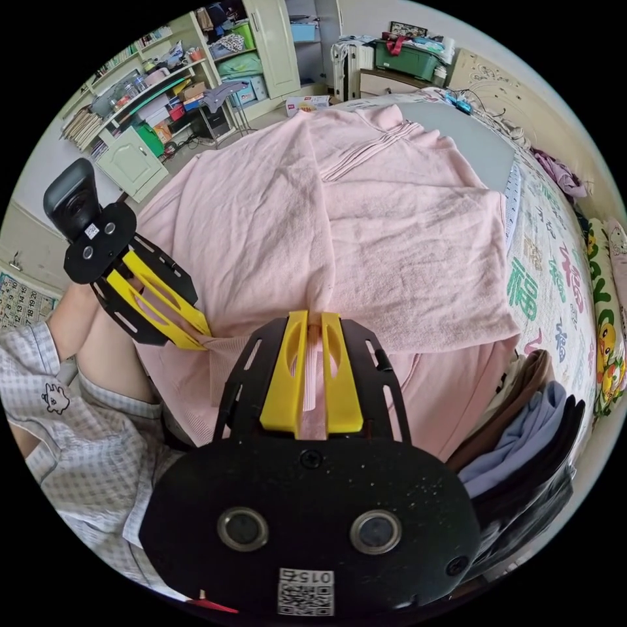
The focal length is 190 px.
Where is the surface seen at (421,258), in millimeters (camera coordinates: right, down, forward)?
(127, -66, 193)

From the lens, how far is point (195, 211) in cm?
23.6

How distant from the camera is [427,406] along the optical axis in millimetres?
163

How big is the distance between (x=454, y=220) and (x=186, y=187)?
0.454m

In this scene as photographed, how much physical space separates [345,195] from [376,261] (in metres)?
0.109

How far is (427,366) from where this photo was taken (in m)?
0.172

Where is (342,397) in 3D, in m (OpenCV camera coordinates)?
(0.012, 0.033, 0.068)

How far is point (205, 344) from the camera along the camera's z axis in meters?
0.170

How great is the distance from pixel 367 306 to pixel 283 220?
5.55 inches

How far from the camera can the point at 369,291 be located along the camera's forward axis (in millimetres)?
187

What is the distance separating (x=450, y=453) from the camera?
13.9cm

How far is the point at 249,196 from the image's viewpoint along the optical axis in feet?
0.756

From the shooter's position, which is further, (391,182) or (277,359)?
(391,182)

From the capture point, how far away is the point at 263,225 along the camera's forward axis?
0.694ft

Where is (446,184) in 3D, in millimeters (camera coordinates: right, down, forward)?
(227, -223, 224)

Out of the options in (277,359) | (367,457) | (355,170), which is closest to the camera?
(367,457)

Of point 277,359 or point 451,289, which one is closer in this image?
point 277,359

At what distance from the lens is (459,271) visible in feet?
0.611

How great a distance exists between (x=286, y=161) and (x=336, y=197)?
0.125 m

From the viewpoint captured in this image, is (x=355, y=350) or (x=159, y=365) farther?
(x=159, y=365)

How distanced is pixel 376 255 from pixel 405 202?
0.109m

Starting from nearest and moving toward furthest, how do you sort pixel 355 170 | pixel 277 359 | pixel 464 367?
pixel 277 359 → pixel 464 367 → pixel 355 170

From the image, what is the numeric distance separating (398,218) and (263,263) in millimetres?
179
